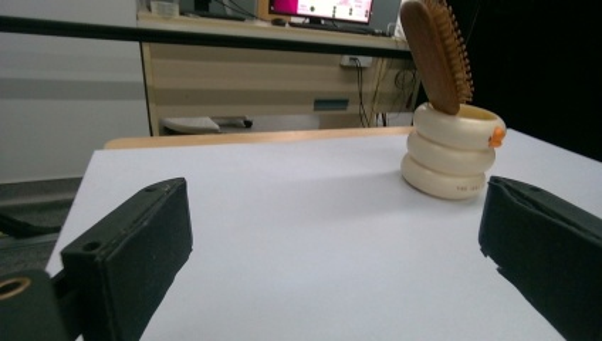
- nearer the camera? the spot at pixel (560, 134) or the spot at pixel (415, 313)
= spot at pixel (415, 313)
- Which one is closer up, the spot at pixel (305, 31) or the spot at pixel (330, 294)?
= spot at pixel (330, 294)
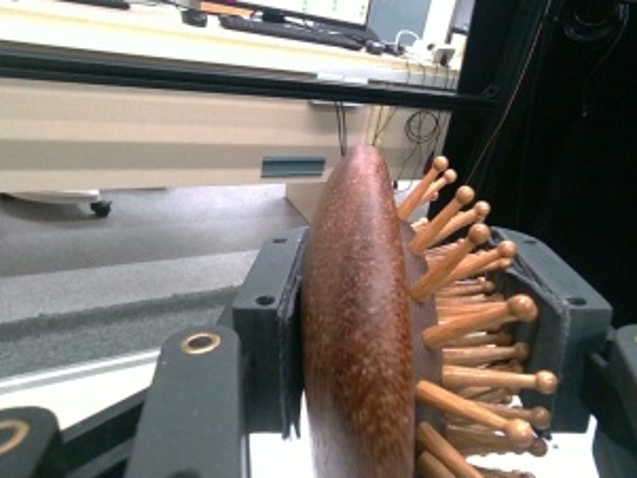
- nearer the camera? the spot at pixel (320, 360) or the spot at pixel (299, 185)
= spot at pixel (320, 360)
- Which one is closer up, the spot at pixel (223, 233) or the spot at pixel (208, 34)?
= spot at pixel (208, 34)
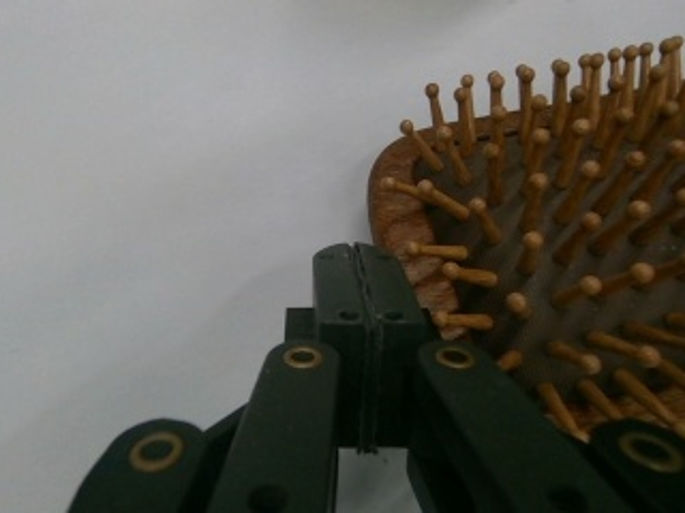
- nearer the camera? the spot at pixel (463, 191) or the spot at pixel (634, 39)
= spot at pixel (463, 191)
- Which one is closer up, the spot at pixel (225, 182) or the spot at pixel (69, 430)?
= spot at pixel (69, 430)
